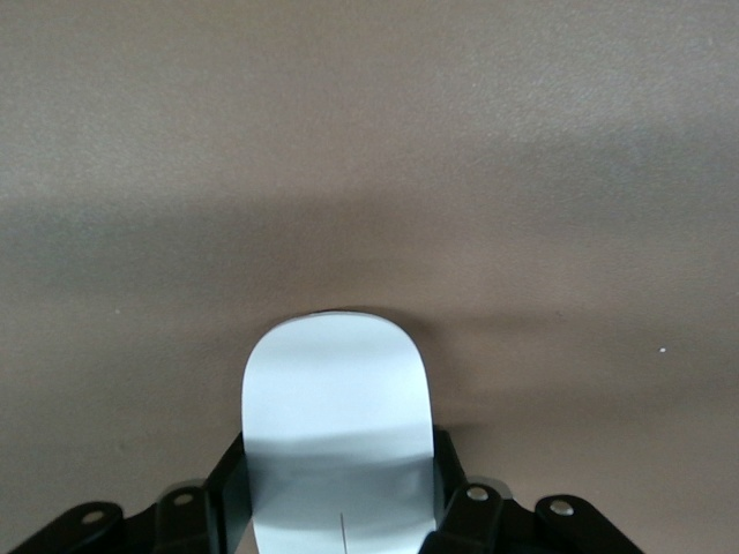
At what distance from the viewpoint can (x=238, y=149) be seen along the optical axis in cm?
12.9

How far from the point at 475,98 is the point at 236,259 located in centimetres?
8.4

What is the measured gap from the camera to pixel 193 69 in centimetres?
12.4

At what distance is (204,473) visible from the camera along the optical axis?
15.8 cm

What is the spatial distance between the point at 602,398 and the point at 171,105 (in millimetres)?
162

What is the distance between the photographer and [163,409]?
15.1 centimetres

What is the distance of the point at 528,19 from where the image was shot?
11.9 cm

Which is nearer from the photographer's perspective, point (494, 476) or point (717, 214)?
point (717, 214)

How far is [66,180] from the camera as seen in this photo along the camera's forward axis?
0.432 ft

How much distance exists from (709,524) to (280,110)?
20.3 centimetres

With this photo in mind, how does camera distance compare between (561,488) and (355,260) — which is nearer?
(355,260)

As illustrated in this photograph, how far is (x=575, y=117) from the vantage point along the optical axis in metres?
0.126

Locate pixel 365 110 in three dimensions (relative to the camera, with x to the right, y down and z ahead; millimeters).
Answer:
(-2, -48, 126)

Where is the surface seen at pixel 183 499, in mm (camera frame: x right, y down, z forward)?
(-48, 55, 112)

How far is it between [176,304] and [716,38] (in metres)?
0.173

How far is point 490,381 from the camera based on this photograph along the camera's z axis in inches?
5.78
